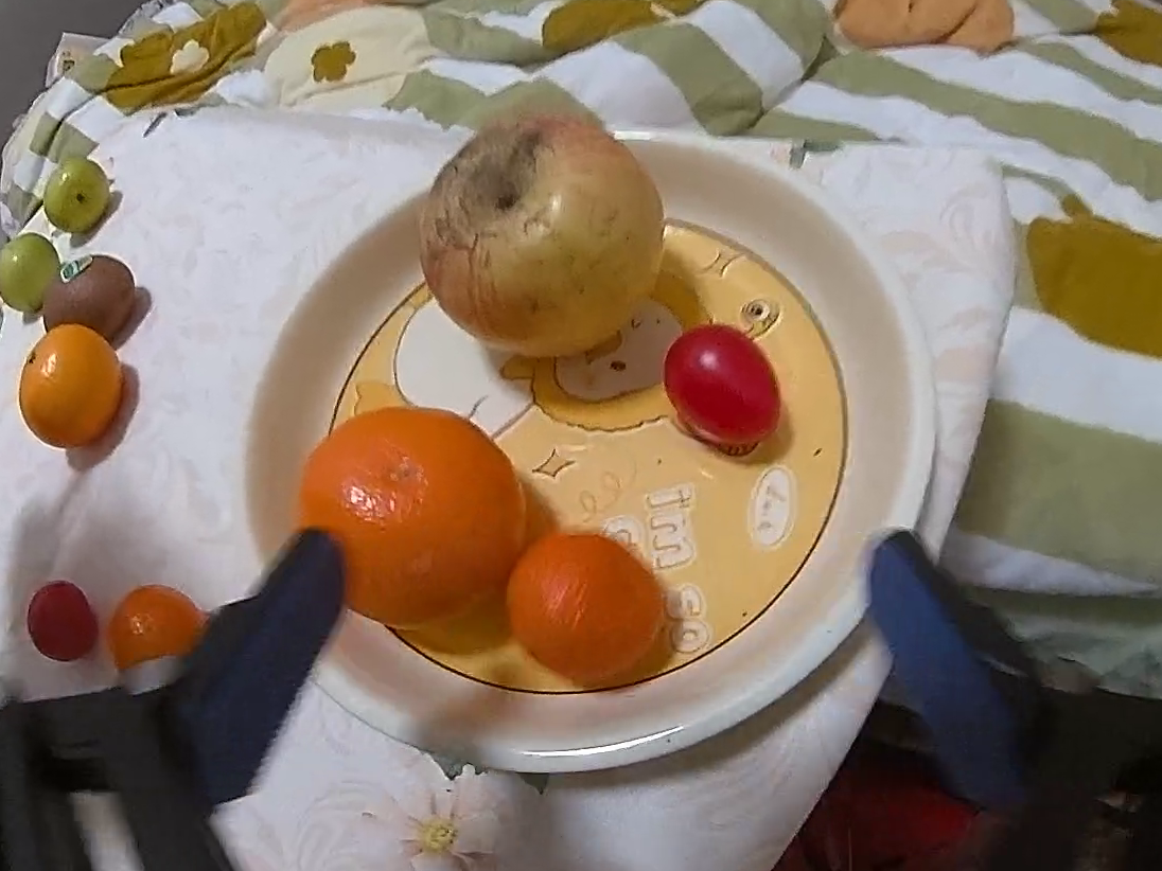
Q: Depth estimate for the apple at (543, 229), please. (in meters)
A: About 0.159 meters from the camera.
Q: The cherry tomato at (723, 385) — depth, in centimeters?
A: Approximately 16.4 centimeters.
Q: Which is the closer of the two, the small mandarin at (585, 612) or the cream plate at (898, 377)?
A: The small mandarin sits closer.
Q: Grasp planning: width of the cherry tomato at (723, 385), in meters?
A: About 0.028 meters.
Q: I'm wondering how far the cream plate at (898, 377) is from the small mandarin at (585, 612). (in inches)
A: 3.8 inches
